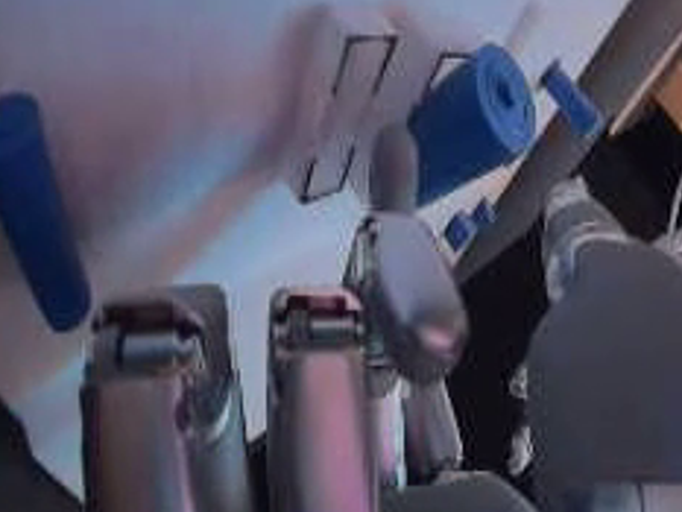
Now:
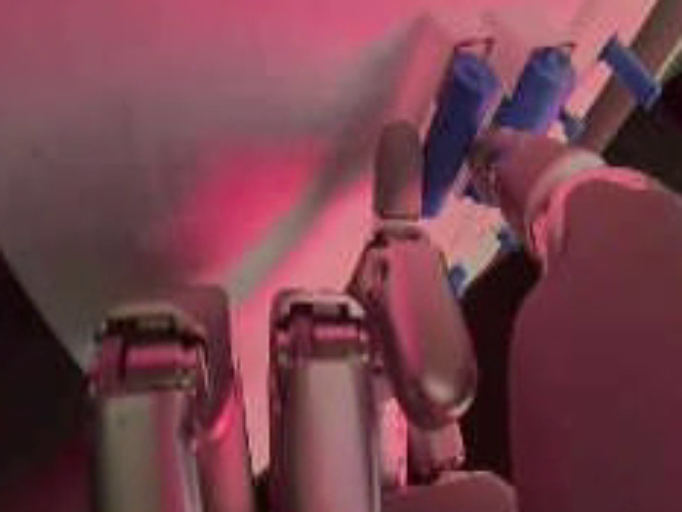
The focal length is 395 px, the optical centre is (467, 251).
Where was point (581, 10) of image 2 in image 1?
[514, 29]
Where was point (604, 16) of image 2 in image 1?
[541, 39]
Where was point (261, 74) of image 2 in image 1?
[135, 50]
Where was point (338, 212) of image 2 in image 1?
[234, 216]
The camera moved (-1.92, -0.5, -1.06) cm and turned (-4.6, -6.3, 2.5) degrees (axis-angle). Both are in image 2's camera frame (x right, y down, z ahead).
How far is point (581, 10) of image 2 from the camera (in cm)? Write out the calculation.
Same point in image 1: (514, 29)
Lens distortion: too large to triangulate
Depth by eye ≈ 18.0 cm
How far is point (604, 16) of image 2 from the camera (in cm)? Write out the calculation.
Same point in image 1: (541, 39)
Lens distortion: too large to triangulate
Depth by eye ≈ 20.9 cm
